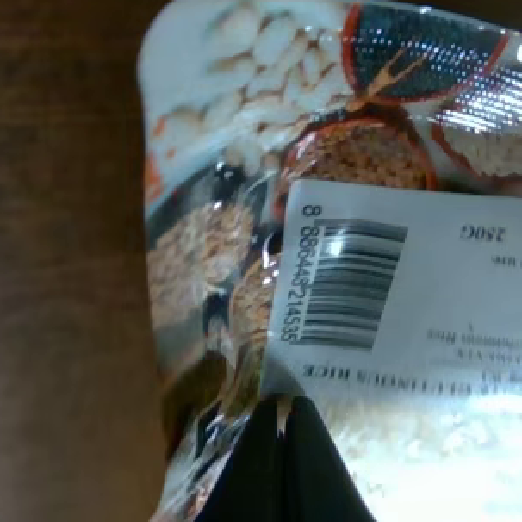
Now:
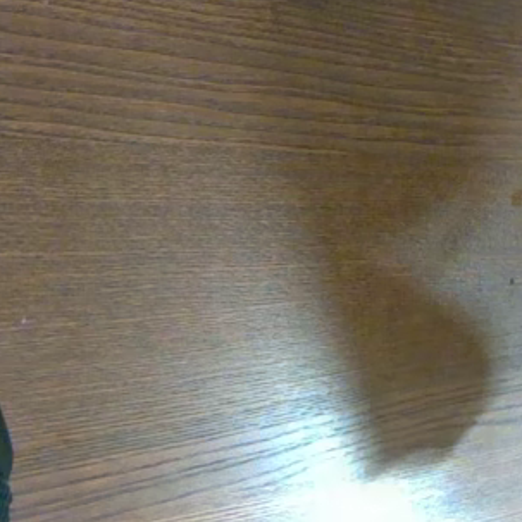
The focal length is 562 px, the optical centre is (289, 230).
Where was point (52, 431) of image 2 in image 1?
out of view
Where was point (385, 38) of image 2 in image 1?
out of view
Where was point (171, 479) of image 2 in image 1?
out of view
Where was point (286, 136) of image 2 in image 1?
out of view
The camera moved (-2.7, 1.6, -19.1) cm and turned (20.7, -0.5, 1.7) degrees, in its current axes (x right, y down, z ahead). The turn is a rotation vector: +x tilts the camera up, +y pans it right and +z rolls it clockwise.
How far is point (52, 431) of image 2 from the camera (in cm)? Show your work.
In image 1: out of view, so can't triangulate
Depth by eye ~ 23.5 cm
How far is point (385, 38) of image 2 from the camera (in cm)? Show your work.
In image 1: out of view, so can't triangulate
Depth by eye ~ 25.6 cm
